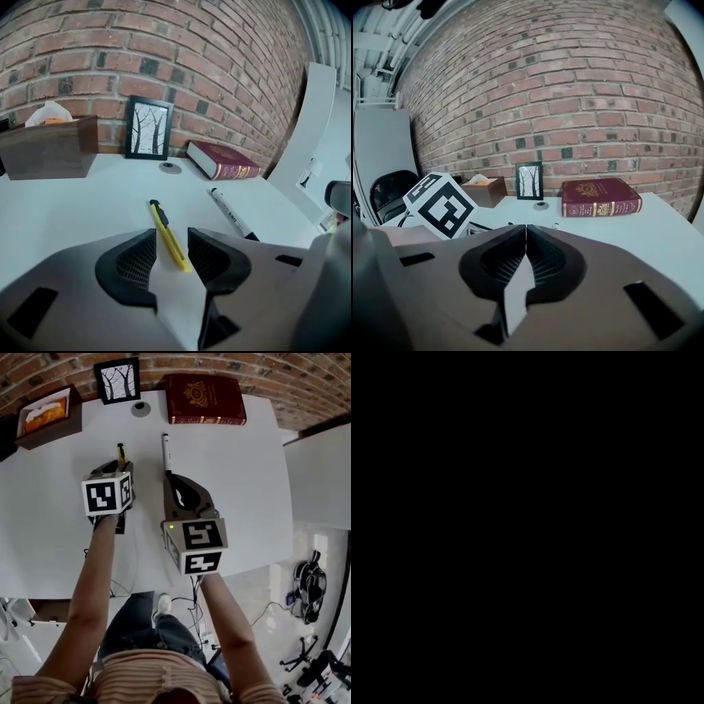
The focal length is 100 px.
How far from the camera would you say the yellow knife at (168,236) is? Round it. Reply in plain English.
From the viewpoint of this photo, the yellow knife at (168,236) is 0.11 metres away.
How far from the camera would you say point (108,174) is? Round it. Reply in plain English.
From the viewpoint of this photo, point (108,174) is 0.18 metres away.
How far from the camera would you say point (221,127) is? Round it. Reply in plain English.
From the viewpoint of this photo, point (221,127) is 0.36 metres away.
